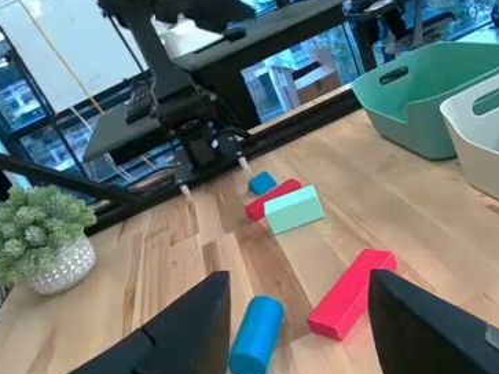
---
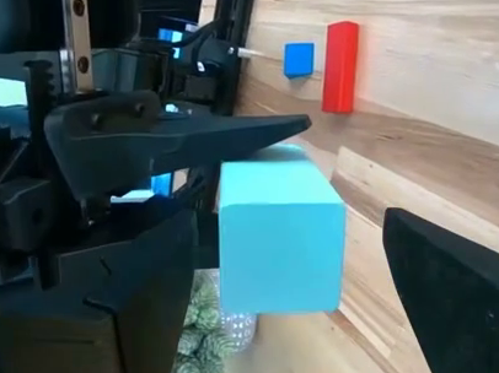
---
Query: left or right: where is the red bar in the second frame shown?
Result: Right
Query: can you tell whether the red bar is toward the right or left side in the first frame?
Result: Right
